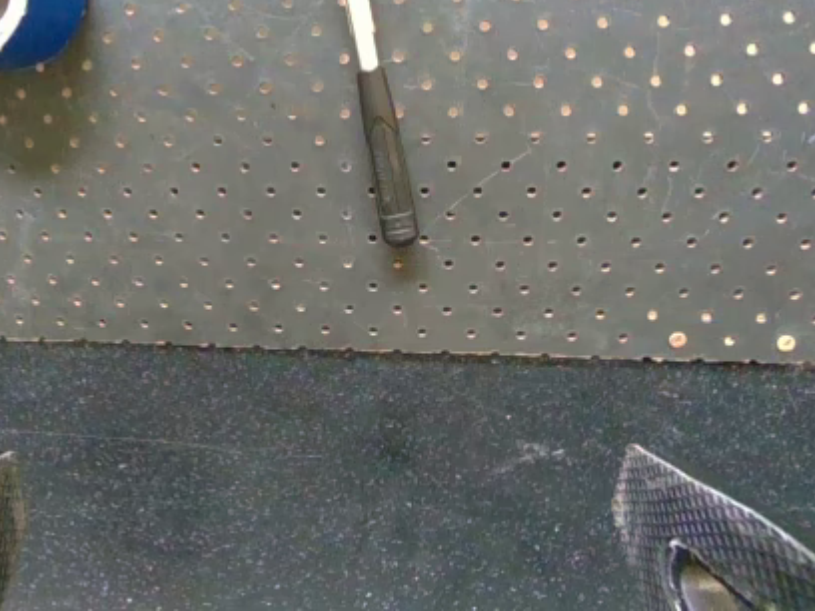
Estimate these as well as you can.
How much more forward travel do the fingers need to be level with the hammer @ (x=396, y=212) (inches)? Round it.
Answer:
Around 9 inches forward.
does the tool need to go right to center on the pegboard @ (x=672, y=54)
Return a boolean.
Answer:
True
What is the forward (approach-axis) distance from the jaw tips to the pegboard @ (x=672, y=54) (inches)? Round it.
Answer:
I'd say 9 inches.
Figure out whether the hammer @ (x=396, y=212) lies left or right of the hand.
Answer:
Hmm, right.
